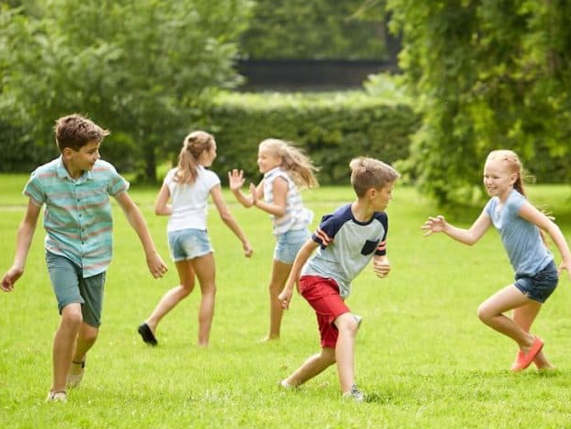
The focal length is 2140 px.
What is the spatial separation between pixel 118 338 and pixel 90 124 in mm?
6386

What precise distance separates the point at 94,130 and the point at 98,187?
0.49 m

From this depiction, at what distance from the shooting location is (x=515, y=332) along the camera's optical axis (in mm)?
14994

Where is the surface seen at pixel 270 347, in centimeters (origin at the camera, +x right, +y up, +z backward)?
(-13, -116, -1864)

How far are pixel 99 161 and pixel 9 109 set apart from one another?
156ft

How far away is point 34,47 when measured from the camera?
59.5 metres

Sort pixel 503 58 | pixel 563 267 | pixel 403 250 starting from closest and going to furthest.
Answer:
pixel 563 267 < pixel 403 250 < pixel 503 58

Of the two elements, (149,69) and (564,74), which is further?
(149,69)

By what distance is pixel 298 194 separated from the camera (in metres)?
19.5

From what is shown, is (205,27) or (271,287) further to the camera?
(205,27)

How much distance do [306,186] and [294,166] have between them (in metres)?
0.32

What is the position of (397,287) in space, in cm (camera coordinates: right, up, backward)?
(137, -89, -2603)

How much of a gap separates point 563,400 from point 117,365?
15.5 ft

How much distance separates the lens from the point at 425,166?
4234 centimetres

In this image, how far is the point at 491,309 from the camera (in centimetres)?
1488

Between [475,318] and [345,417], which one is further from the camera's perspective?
[475,318]

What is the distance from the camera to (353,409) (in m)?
12.5

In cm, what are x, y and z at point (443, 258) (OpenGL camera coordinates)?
(233, -64, -3145)

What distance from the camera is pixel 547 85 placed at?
36943 millimetres

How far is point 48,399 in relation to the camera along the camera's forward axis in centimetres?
1343

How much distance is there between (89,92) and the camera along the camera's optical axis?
192ft

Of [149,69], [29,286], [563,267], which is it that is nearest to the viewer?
[563,267]

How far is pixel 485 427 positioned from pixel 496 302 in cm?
334
